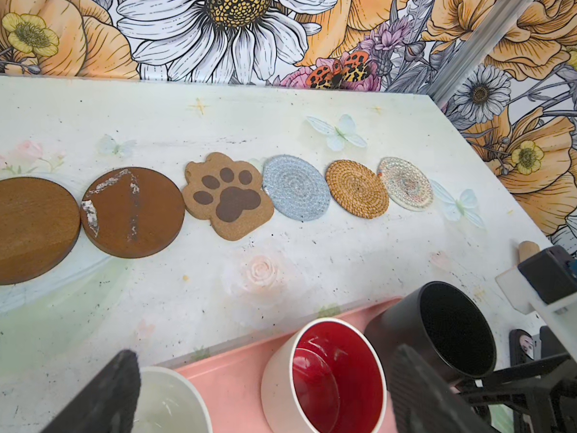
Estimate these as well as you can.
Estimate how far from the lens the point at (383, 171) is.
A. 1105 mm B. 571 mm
B
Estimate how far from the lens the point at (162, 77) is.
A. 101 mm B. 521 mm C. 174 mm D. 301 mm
B
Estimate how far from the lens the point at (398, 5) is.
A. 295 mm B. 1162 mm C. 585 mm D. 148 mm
C
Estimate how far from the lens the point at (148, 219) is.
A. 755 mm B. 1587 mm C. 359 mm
C
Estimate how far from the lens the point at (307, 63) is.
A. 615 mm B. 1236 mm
A
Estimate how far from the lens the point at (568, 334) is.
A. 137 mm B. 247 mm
B
